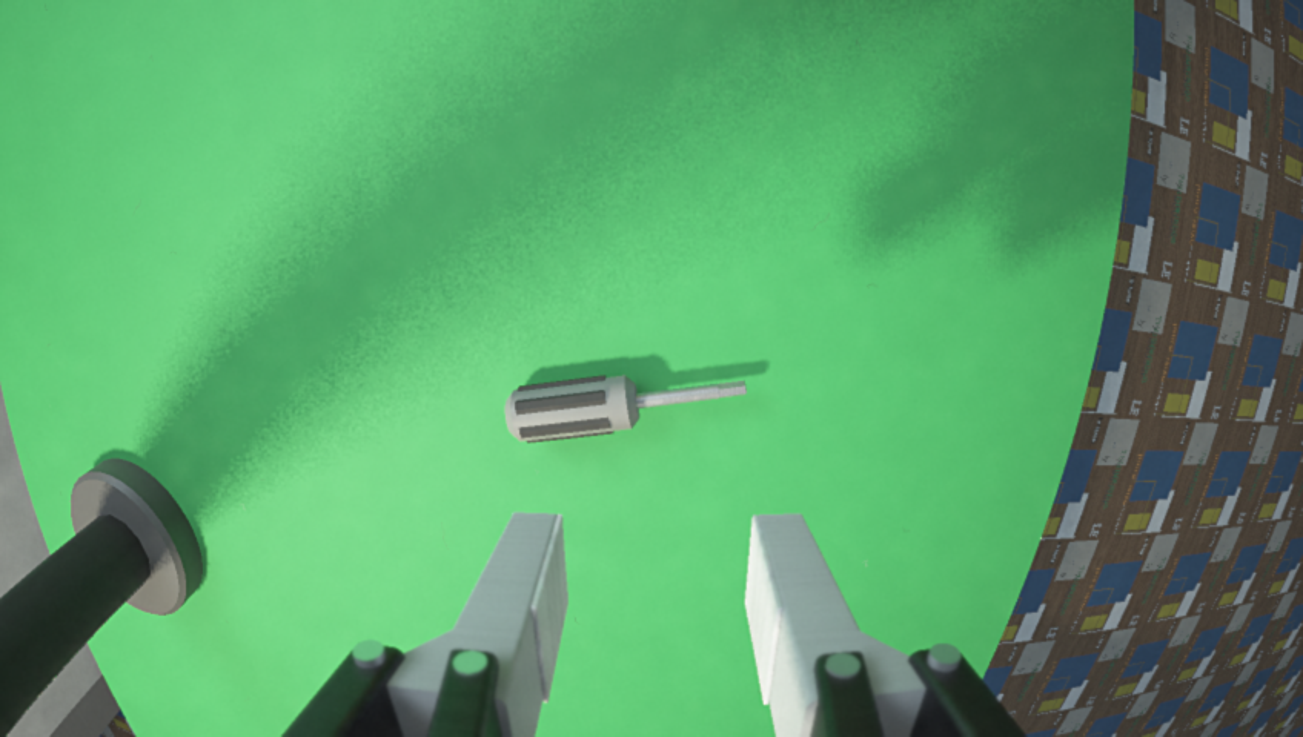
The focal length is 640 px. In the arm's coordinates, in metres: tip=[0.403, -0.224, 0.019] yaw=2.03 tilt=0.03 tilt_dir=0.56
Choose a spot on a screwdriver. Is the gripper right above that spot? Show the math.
Screwdriver: pixel (593, 406)
Where the gripper would land: (657, 376)
Offset right in the image ≈ -0.022 m
Offset up in the image ≈ -0.005 m
Image right, in the arm's axes = (cos(yaw), sin(yaw)) = (cos(2.03), sin(2.03)) = (-0.443, 0.896)
Image up, in the arm's axes = (-sin(yaw), cos(yaw)) = (-0.896, -0.443)
Move = offset right * image right + offset up * image up = -0.022 * (-0.443, 0.896) + (-0.005) * (-0.896, -0.443) = (0.014, -0.017) m
New position = tip + move = (0.403, -0.224) + (0.014, -0.017) = (0.417, -0.241) m
Distance to move = sqrt(0.014^2 + (-0.017)^2) = 0.022 m
Lined up (within 0.02 m)? 0.022 >= 0.02, so no
